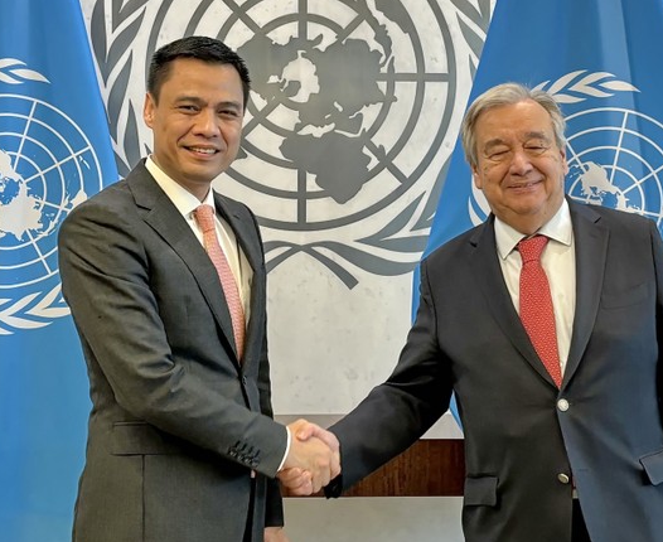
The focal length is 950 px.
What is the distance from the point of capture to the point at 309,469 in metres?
1.79

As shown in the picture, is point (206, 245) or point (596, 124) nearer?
point (206, 245)

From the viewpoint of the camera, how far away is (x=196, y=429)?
5.16 ft

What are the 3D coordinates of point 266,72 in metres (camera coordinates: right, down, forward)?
(-0.18, -0.56, 2.70)

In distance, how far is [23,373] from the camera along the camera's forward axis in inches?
92.6

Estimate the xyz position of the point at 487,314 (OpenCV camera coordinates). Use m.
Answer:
(0.30, 0.08, 1.79)

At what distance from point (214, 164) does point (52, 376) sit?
2.97 ft

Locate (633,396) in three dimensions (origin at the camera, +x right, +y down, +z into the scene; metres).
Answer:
(0.55, 0.23, 1.71)

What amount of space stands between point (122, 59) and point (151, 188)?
44.4 inches

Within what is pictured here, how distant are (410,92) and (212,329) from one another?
1.28 metres

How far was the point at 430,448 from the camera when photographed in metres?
2.29

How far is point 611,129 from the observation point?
2329 millimetres

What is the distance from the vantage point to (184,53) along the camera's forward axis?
171 centimetres

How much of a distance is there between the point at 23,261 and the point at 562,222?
1.31m

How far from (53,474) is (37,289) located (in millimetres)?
451

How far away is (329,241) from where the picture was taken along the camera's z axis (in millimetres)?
2707

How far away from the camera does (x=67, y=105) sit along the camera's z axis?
2388 millimetres

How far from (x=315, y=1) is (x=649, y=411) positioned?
1.54m

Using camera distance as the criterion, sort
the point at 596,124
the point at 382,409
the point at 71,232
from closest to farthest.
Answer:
the point at 71,232 → the point at 382,409 → the point at 596,124

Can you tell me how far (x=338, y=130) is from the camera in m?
2.69

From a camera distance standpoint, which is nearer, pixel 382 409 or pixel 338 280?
pixel 382 409

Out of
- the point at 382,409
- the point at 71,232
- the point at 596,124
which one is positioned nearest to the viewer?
the point at 71,232

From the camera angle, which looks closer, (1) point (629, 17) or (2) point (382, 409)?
(2) point (382, 409)
